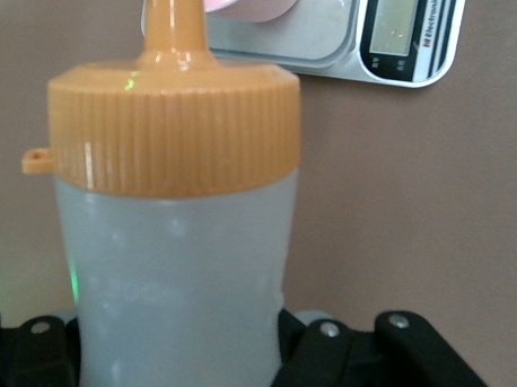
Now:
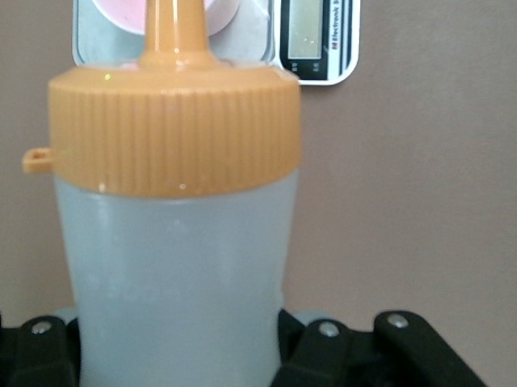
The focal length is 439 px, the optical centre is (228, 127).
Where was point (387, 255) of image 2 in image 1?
[455, 292]
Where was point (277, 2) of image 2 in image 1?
out of view
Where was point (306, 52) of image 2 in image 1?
[392, 47]
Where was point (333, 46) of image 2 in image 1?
[425, 43]
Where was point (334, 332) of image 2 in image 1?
on the gripper
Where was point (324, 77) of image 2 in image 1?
[409, 77]
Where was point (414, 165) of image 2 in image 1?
[506, 194]
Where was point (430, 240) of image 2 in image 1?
[513, 286]
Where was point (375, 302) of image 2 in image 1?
hidden
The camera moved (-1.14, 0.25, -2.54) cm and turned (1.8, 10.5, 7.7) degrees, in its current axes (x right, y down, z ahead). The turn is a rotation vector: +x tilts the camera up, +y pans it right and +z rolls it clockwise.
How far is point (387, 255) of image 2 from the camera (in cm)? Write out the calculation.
In image 1: (455, 292)
Lens distortion: small
Corrected for the turn = (455, 292) rotated by (-1.8, -10.5, -7.7) degrees = (382, 270)
Parallax in y = 270 - 255 = 15 px
Pixels from centre = 270 - 127 = 143 px
Depth = (focal length × move down - pixels from centre × move ahead) / parallax = (439 × 0.25 - 143 × (-2.54)) / 15 = (109.75 - (-363.22)) / 15 = 472.97 / 15 = 31.5 cm
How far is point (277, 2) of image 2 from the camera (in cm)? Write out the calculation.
In image 1: out of view, so can't triangulate
Estimated depth ≈ 29.4 cm
